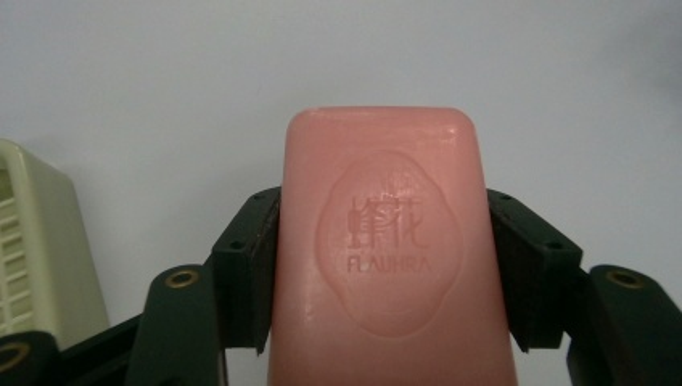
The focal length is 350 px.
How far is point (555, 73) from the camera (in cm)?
23.8
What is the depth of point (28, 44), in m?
0.232
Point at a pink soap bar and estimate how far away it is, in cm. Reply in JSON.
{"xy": [390, 258], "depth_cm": 6.9}
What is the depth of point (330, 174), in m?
0.075
